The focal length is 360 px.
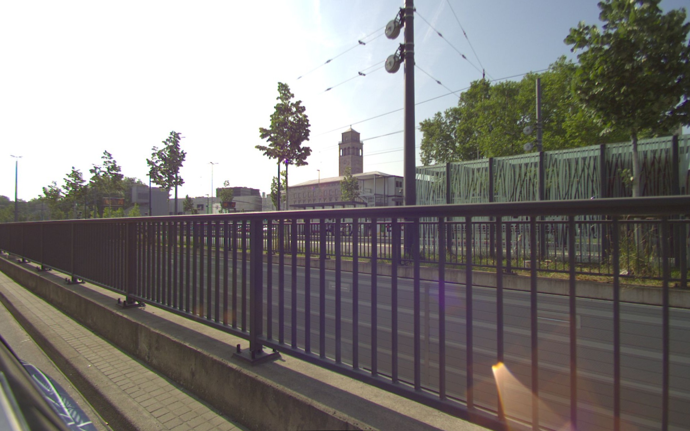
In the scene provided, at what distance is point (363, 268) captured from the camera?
29.3ft

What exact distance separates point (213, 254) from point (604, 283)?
1207 cm

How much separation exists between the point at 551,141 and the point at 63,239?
3463cm

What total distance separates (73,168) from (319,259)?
3386cm

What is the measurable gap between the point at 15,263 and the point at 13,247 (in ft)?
4.90

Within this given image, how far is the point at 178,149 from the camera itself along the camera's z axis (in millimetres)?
20111

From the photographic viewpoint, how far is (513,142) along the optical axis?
3989cm

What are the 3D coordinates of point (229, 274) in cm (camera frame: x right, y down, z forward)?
(-398, 210, 1295)

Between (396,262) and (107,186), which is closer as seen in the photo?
(396,262)

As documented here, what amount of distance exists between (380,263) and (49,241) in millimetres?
6811

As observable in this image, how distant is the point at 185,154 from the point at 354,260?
14768mm

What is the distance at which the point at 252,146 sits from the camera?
12.5m

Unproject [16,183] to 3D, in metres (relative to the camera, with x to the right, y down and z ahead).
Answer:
(-61.69, -5.77, 68.49)

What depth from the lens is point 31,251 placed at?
321 inches

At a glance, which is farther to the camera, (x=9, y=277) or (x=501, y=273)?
(x=9, y=277)

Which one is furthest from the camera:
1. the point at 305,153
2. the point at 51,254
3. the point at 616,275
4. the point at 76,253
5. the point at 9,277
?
the point at 305,153

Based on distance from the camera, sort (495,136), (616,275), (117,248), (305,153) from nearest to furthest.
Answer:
(117,248) < (616,275) < (305,153) < (495,136)

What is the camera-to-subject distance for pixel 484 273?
275 inches

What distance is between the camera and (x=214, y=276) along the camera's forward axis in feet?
44.8

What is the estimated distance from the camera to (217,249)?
628 inches

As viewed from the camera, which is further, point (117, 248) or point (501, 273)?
point (501, 273)

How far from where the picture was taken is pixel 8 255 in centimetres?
1146

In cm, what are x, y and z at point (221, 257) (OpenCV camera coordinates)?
(-440, 158, 1340)
